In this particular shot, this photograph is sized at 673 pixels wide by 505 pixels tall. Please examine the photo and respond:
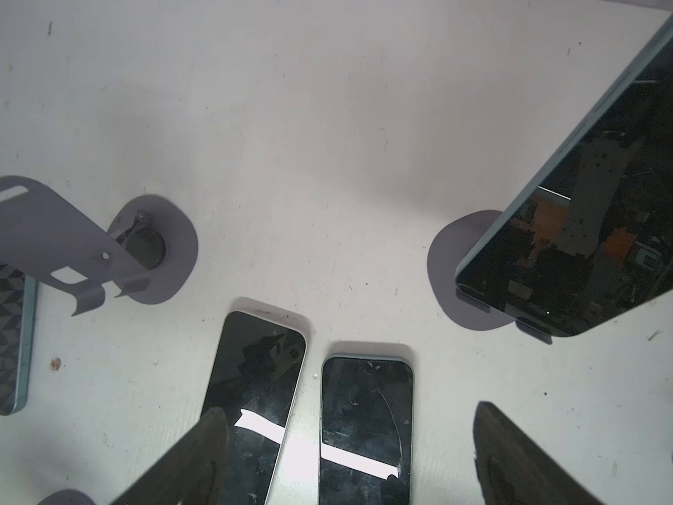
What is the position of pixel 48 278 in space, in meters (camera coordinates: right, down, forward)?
(-0.173, 0.015, 0.172)

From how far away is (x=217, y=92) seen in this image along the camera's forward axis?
0.824 feet

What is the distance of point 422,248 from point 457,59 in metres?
0.15

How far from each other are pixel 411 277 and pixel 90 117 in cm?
31.3

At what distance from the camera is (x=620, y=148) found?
0.09 metres

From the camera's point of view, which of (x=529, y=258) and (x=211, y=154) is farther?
(x=211, y=154)

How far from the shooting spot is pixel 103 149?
0.26m

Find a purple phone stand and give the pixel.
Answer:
(446, 262)

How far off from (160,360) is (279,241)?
0.14 m

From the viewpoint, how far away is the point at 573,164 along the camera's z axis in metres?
0.10

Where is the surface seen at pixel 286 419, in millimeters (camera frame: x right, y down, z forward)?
(-39, 126, 219)

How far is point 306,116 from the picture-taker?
0.24 m

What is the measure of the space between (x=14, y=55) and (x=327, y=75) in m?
0.29

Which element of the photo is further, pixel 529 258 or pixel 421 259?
pixel 421 259

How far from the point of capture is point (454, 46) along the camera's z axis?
23.1cm

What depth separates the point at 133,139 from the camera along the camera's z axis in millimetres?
256

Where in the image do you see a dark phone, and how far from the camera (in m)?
(608, 197), 0.100 m

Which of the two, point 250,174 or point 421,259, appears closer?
point 421,259

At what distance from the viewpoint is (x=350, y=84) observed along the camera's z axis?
0.24 m
